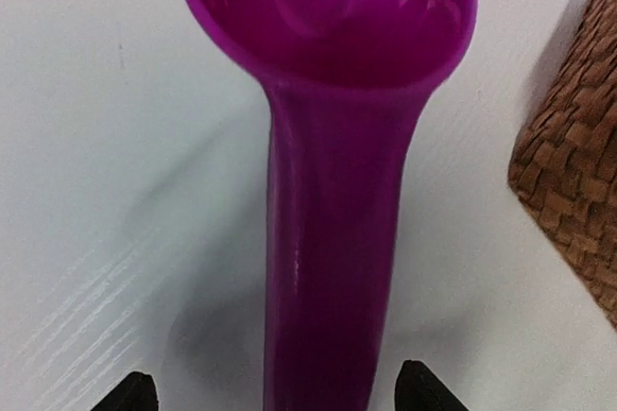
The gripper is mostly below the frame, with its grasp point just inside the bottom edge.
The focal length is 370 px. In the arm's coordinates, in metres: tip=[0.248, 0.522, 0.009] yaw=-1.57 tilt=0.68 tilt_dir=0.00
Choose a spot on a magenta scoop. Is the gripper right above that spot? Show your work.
Magenta scoop: pixel (348, 36)
Spot straight below the gripper: (267, 382)
Gap right in the image ~ 0.033 m
Gap up in the image ~ 0.123 m
Image right, in the arm's axes = (cos(yaw), sin(yaw)) = (cos(-1.57), sin(-1.57)) = (0.001, -1.000)
Image up, in the arm's axes = (-sin(yaw), cos(yaw)) = (1.000, 0.001)
Move = gap right * image right + gap up * image up = 0.033 * (0.001, -1.000) + 0.123 * (1.000, 0.001) = (0.123, -0.033) m
Goal = tip + move = (0.248, 0.522) + (0.123, -0.033) = (0.371, 0.489) m
Length of the move = sqrt(0.123**2 + (-0.033)**2) = 0.127 m
Lined up (within 0.02 m)? 0.127 >= 0.02, so no
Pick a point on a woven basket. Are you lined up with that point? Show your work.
Woven basket: pixel (564, 163)
Spot straight below the gripper: (267, 382)
Gap right in the image ~ 0.095 m
Gap up in the image ~ 0.062 m
Image right, in the arm's axes = (cos(yaw), sin(yaw)) = (cos(-1.57), sin(-1.57)) = (0.001, -1.000)
Image up, in the arm's axes = (-sin(yaw), cos(yaw)) = (1.000, 0.001)
Move = gap right * image right + gap up * image up = 0.095 * (0.001, -1.000) + 0.062 * (1.000, 0.001) = (0.062, -0.095) m
Goal = tip + move = (0.248, 0.522) + (0.062, -0.095) = (0.310, 0.427) m
Length of the move = sqrt(0.062**2 + (-0.095)**2) = 0.113 m
Lined up (within 0.02 m)? 0.113 >= 0.02, so no
